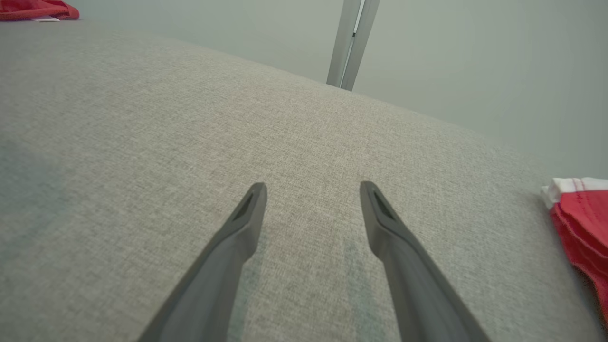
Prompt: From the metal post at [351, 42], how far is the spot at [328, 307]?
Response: Close to 60.0cm.

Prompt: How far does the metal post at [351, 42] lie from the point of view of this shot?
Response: The depth is 56.3cm.

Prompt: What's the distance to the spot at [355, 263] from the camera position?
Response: That's 11.7cm.

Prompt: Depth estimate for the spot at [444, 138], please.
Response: I'd say 24.3cm.

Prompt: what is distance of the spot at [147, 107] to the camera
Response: 18.0cm, roughly.

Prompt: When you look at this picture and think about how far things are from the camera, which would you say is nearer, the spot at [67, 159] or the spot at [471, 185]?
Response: The spot at [67, 159] is closer.

